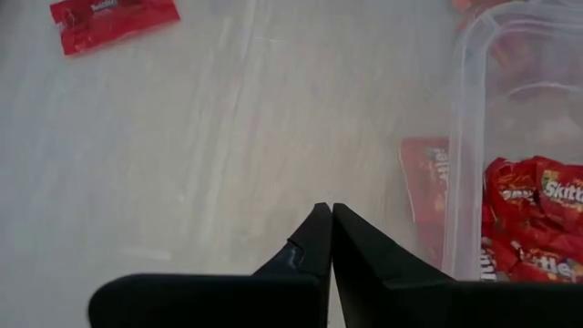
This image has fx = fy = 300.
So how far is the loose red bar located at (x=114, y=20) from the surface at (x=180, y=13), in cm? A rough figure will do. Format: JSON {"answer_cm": 6}
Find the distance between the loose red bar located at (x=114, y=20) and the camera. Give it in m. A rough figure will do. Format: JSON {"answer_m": 0.28}
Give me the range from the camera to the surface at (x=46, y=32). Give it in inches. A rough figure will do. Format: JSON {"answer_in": 11}
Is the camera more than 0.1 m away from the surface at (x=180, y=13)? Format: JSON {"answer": true}
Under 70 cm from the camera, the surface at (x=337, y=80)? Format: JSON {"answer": true}
